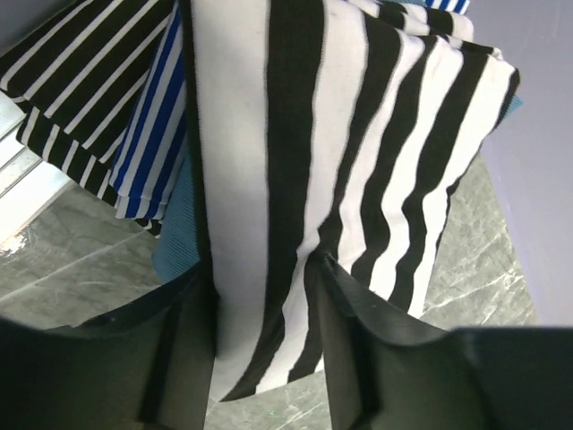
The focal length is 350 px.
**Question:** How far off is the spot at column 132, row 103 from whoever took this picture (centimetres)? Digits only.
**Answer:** 16.4

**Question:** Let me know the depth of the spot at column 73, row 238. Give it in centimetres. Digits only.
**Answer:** 19.3

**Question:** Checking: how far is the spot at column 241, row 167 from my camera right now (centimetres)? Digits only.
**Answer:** 11.2

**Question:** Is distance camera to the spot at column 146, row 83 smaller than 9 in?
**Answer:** Yes

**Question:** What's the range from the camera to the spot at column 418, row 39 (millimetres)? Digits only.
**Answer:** 141

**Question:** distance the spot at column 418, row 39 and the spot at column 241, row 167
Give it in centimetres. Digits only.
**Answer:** 9.3

